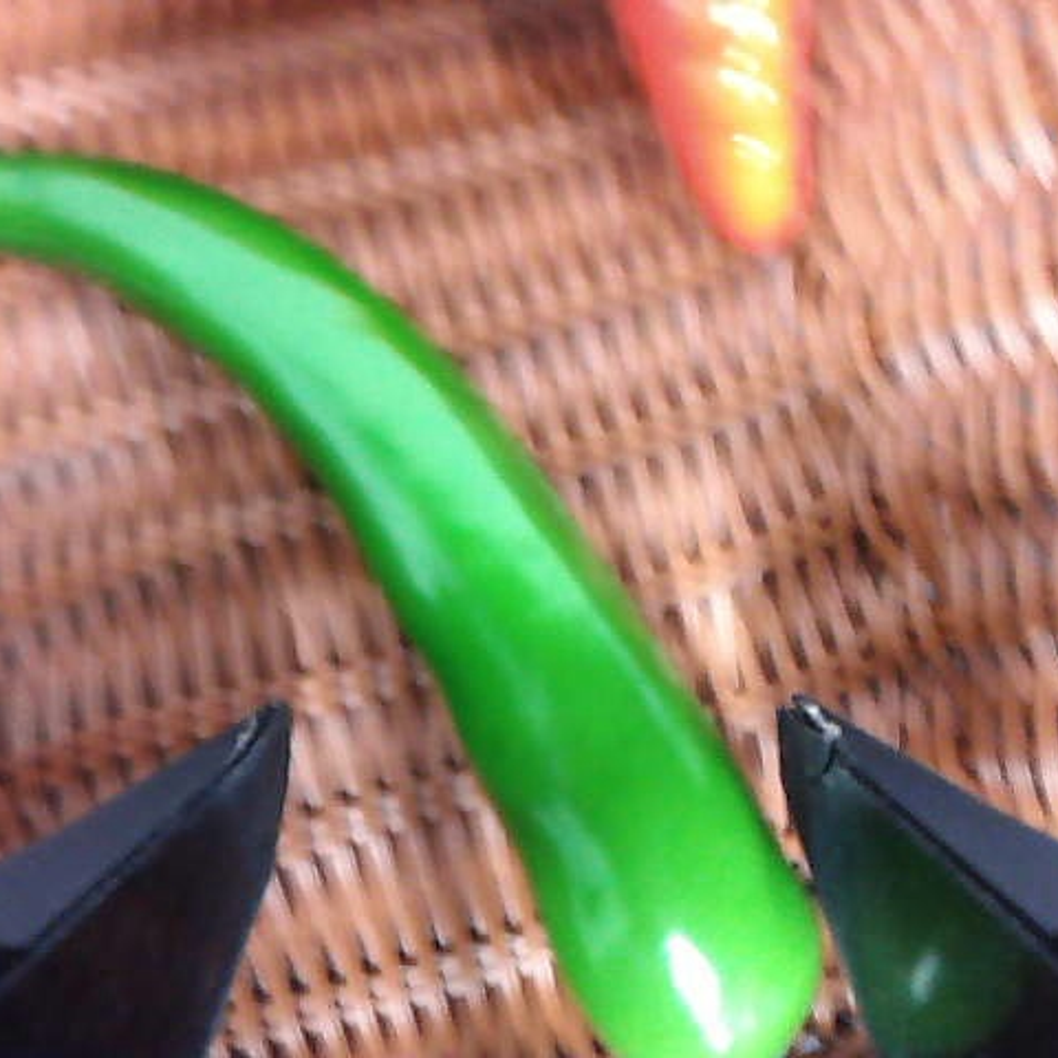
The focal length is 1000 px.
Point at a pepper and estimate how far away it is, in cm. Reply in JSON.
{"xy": [481, 554], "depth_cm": 11.6}
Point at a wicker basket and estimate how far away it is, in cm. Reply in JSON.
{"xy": [964, 441], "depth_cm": 13.0}
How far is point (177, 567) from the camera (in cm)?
14.1
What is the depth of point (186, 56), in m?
0.143
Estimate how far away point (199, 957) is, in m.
0.076
